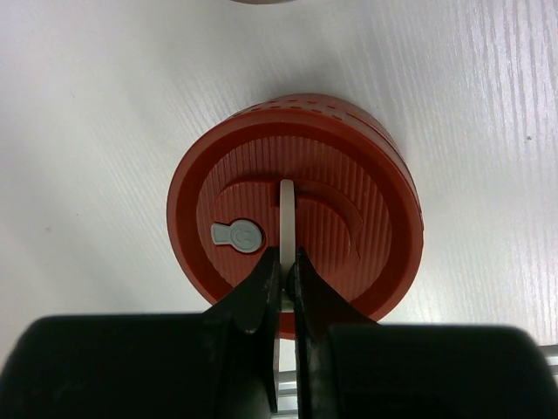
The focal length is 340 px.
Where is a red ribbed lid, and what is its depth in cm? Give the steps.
Position in the image: (359, 222)
Edges: (170, 188), (419, 214)
Size in the image = sqrt((419 - 170)^2 + (214 - 188)^2) = 250 px
Actual size ≈ 10.6 cm
Depth = focal length * actual size / size in the image = 340 * 10.6 / 250 = 14.4 cm
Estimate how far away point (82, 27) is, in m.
0.195
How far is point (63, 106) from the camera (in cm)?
22.3
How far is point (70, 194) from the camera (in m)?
0.258
